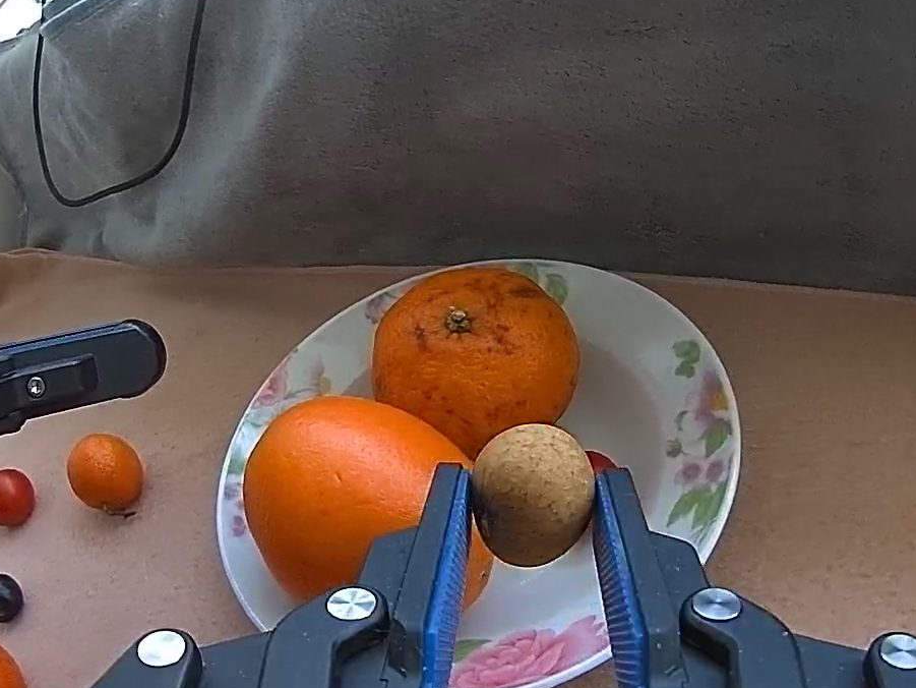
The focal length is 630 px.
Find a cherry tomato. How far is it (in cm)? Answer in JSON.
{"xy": [9, 494], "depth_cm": 23.4}
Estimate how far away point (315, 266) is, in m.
0.316
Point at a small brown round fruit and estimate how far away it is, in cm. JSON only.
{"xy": [534, 475], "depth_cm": 11.1}
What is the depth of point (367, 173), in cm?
25.2
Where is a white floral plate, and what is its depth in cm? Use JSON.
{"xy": [653, 402], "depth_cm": 21.2}
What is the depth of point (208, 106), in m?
0.266
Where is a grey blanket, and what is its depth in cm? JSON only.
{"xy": [845, 62], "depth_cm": 17.2}
